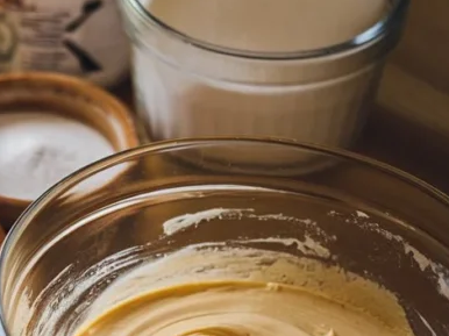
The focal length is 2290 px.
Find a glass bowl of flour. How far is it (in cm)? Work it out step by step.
Pixel: (261, 21)
Endpoints: (125, 23), (403, 19)
Size in the image = √((403 − 125)² + (23 − 19)²) = 278 px
Physical size ≈ 12.2 cm
Distance from the camera = focal length × physical size ÷ size in the image = 2290 × 12.2 ÷ 278 = 100.5 cm
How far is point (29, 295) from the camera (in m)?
0.917
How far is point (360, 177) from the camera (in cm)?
92.7
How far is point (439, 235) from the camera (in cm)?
91.0
